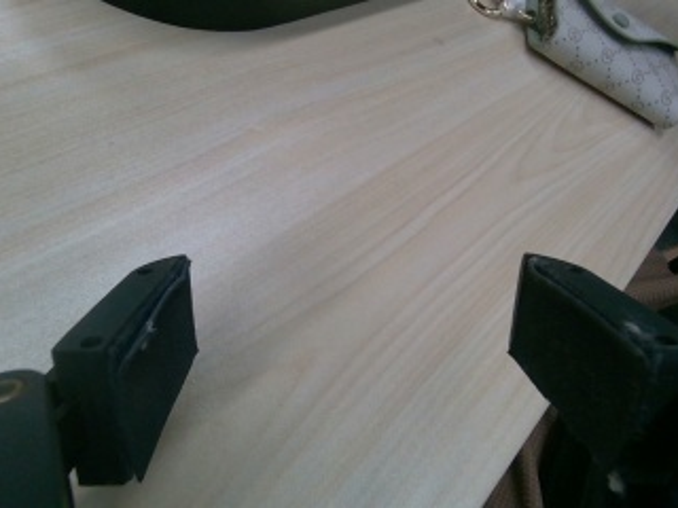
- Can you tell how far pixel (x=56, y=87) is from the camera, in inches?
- Roughly 5.5 inches.
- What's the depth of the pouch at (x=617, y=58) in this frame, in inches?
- Roughly 10.6 inches.
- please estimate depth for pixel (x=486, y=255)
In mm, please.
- Roughly 193 millimeters.
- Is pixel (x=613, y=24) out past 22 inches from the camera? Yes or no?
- No.
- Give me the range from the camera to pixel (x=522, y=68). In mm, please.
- Roughly 263 millimeters.
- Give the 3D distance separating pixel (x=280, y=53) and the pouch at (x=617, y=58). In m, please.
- Roughly 0.201 meters.
